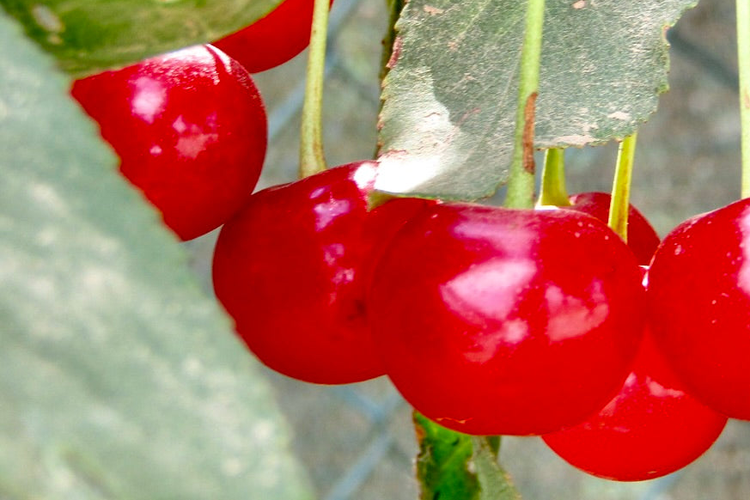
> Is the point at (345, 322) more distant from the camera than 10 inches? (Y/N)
N.
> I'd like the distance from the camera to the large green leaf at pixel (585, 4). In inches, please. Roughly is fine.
6 inches.
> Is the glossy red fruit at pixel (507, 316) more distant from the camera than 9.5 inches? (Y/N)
N.
